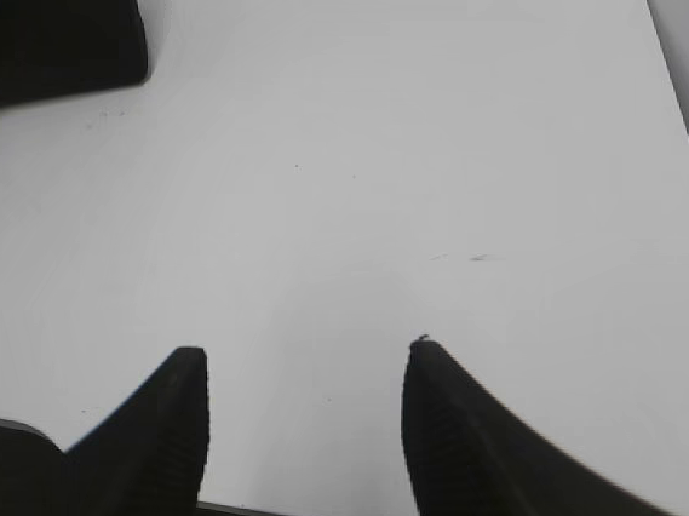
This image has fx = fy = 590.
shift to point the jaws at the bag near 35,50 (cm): left: 18, then up: 4
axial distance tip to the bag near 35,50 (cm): 34
